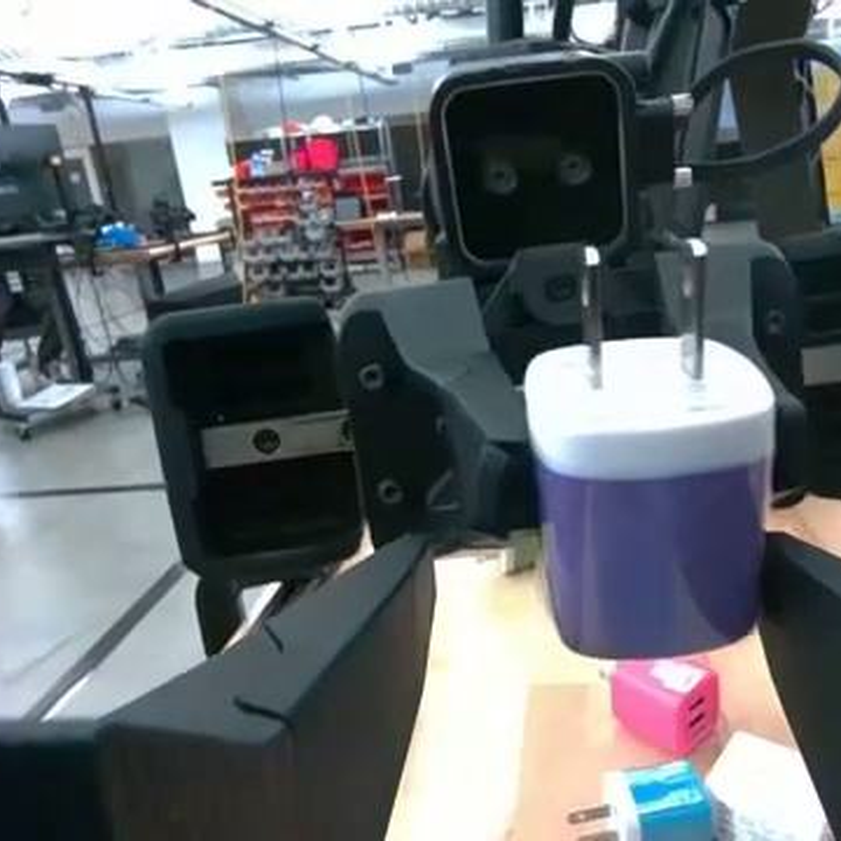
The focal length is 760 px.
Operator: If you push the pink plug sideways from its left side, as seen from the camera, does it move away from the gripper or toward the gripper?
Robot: away from the gripper
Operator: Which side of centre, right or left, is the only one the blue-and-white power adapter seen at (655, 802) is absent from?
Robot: left
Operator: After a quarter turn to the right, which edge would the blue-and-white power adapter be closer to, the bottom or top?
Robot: bottom
